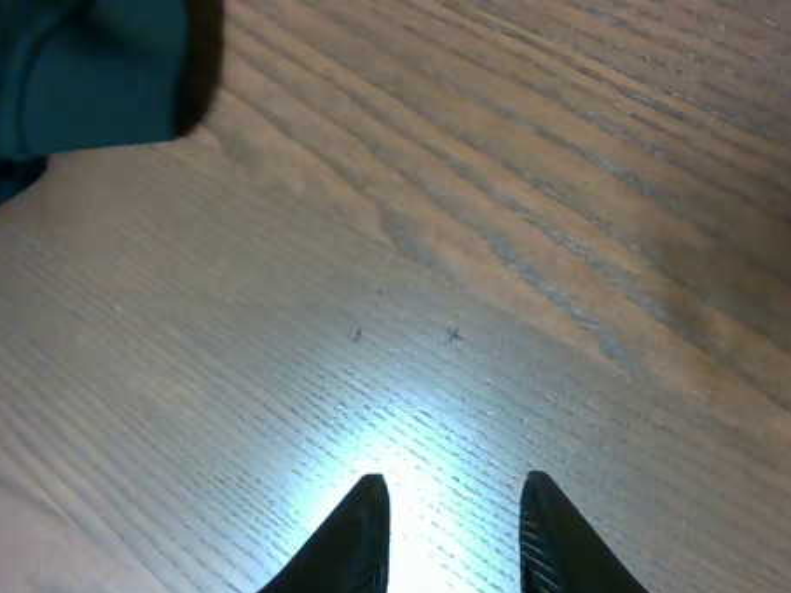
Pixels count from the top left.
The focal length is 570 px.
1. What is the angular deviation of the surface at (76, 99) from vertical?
About 74 deg
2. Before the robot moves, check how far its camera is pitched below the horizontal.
About 69 deg
